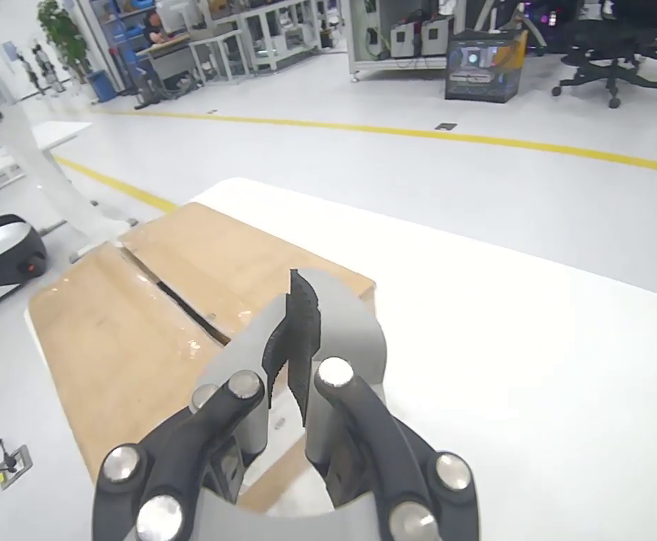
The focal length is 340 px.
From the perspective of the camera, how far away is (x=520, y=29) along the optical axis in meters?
2.391

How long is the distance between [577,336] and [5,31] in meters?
8.270

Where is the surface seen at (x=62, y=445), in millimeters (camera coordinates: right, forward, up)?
(-921, 989, -603)

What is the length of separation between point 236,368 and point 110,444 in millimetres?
180

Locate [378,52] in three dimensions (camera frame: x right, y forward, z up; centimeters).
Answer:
(45.5, 338.4, 210.3)

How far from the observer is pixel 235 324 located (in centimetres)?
25.6

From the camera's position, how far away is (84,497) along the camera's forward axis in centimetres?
85.4

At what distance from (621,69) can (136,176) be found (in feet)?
12.091

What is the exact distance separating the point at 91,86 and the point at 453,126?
6176 mm

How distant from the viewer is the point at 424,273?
1.665 feet

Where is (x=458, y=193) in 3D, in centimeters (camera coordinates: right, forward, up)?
(64.2, 179.1, 38.9)

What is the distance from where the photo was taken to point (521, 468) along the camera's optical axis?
30.1cm

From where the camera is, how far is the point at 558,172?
178.7cm

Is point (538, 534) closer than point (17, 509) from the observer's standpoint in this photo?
Yes

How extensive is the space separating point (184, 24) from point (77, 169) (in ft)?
10.735

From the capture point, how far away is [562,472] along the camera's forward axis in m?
0.294

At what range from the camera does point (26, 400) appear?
1.150 m

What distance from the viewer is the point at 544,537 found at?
25.9cm

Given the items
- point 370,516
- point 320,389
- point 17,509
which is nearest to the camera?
point 370,516

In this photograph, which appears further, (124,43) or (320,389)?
(124,43)

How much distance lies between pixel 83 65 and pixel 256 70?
336.8 cm

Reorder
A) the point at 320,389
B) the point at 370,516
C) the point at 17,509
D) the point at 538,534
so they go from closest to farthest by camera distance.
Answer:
the point at 370,516 → the point at 320,389 → the point at 538,534 → the point at 17,509

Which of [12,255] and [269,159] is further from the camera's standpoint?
[269,159]
